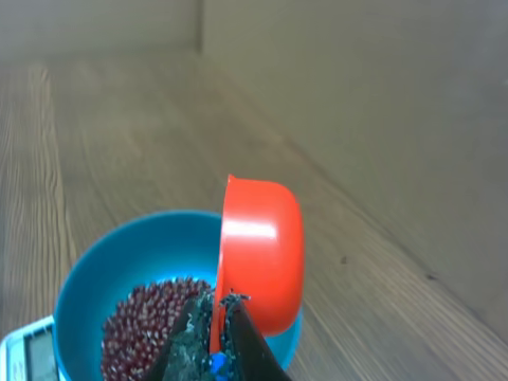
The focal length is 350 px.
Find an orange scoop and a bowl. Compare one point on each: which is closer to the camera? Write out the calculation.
Orange scoop: at (261, 264), depth ≈ 11.4 cm
Bowl: at (162, 247), depth ≈ 31.2 cm
Compare the depths: 11.4 < 31.2
Closer: orange scoop
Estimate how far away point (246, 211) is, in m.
0.123
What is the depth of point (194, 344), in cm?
6.5
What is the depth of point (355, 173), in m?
0.479
